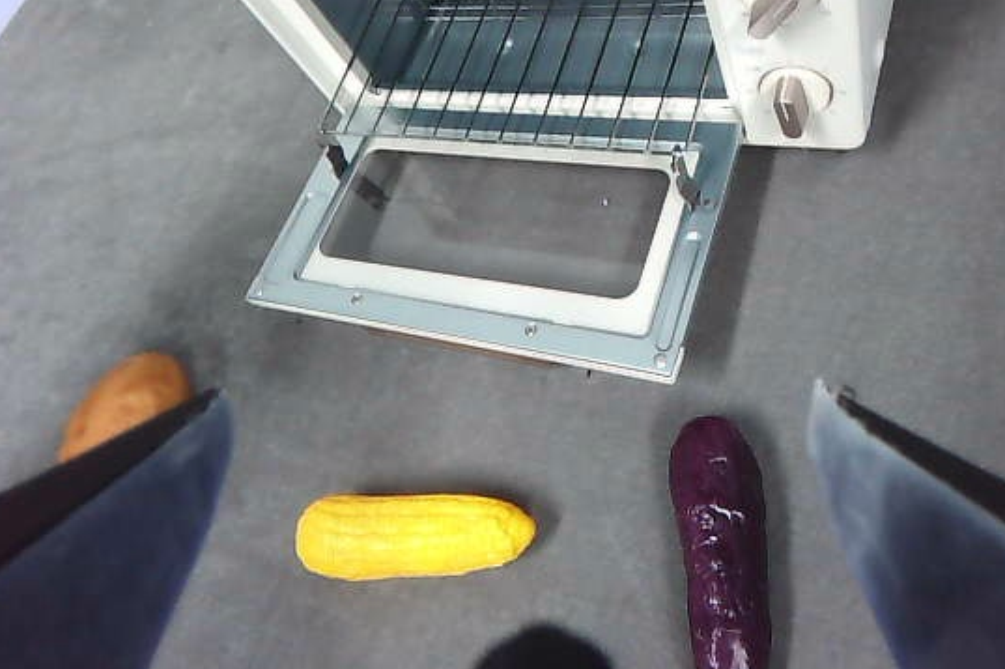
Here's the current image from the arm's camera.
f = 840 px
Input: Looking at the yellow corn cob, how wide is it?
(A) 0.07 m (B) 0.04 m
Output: (B)
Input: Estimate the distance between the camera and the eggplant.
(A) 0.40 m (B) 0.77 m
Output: (A)
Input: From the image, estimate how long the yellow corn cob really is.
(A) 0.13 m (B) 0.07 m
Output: (A)
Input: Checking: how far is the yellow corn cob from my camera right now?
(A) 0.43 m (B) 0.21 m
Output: (A)
